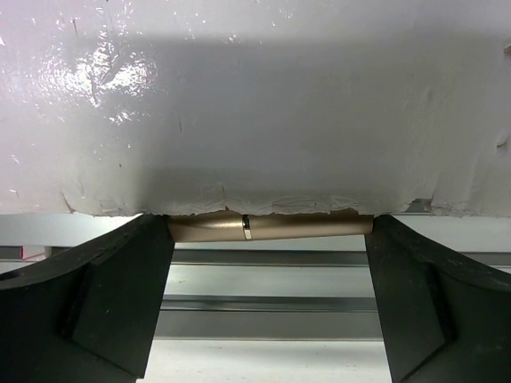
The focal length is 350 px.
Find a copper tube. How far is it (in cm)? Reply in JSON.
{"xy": [225, 226], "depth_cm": 13.0}
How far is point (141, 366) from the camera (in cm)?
11.0
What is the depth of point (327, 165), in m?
0.112
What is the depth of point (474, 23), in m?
0.092
